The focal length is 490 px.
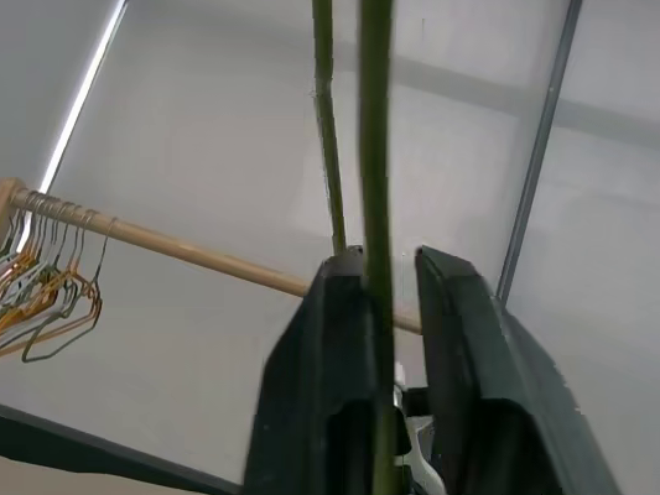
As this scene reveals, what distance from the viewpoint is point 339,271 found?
0.080 metres

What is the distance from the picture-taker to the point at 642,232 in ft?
2.945

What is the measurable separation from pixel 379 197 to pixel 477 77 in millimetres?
975

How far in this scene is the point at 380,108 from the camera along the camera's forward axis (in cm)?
7.0

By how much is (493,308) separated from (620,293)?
0.971 m

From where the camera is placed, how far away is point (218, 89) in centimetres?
101.5

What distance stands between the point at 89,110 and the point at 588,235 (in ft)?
3.398

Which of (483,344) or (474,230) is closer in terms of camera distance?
(483,344)

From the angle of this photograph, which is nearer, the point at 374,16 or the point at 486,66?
the point at 374,16

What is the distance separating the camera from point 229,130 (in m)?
1.004

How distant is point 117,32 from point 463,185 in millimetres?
797

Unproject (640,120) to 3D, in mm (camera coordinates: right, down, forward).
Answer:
(602, -246, 914)

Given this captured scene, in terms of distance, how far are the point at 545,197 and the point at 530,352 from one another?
94.3cm

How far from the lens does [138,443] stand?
3.010ft

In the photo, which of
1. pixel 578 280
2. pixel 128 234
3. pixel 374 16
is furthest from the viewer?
pixel 578 280

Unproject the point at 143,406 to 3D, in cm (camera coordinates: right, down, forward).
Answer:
(-35.1, 29.9, 92.7)

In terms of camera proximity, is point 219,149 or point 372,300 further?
point 219,149

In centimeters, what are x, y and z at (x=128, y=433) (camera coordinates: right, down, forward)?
(-37.6, 34.8, 92.0)

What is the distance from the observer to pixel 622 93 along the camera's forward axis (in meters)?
0.921

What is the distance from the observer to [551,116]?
929mm

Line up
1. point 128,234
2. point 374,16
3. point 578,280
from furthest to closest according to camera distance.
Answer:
point 578,280 > point 128,234 > point 374,16

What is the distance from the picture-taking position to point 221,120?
1.007 m

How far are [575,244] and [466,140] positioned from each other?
287mm
